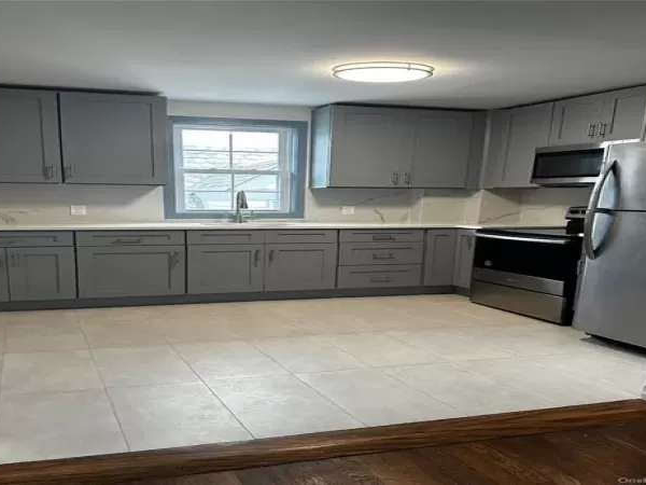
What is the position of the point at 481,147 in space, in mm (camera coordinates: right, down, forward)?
(1704, -1025, 5462)

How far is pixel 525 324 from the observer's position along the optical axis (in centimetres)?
423

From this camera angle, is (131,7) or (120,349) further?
(120,349)

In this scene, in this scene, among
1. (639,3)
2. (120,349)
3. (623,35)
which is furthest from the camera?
(120,349)

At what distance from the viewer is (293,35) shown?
8.55 ft

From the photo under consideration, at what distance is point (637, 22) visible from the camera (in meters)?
2.41

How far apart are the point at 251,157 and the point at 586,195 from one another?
3257 mm

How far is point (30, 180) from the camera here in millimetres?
4200

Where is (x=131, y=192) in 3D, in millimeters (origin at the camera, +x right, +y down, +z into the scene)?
(-1849, -484, 4767)

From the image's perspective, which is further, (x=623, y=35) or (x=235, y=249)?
(x=235, y=249)

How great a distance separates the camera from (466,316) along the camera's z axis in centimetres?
447

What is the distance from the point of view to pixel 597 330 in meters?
3.73

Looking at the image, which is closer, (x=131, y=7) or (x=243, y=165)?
(x=131, y=7)

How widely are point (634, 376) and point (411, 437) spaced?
1.83 m

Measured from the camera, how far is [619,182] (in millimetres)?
3541

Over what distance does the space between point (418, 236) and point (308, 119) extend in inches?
66.4

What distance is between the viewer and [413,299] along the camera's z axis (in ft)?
17.0

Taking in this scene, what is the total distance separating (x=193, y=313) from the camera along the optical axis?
4305 millimetres

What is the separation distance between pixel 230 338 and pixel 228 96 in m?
2.26

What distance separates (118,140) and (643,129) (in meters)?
4.17

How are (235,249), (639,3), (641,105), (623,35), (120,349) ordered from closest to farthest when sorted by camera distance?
(639,3), (623,35), (120,349), (641,105), (235,249)

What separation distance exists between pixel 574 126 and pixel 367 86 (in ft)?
6.22

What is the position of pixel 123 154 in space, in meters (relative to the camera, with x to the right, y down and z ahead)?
(-1.80, -0.79, 4.43)
